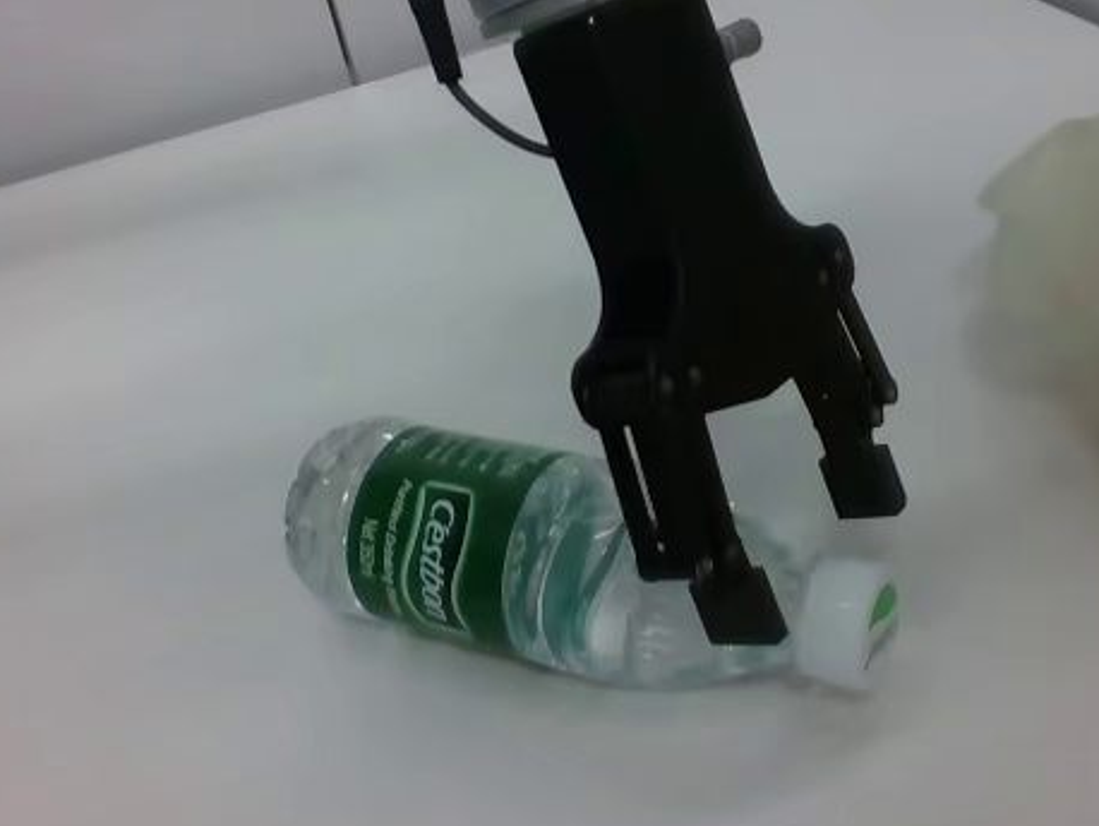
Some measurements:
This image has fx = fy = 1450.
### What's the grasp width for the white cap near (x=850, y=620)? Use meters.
0.024 meters.

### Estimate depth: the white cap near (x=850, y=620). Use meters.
0.365 meters.

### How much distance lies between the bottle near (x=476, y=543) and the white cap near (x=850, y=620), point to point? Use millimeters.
103 millimeters.

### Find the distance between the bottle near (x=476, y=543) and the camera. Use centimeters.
39.8 centimeters.

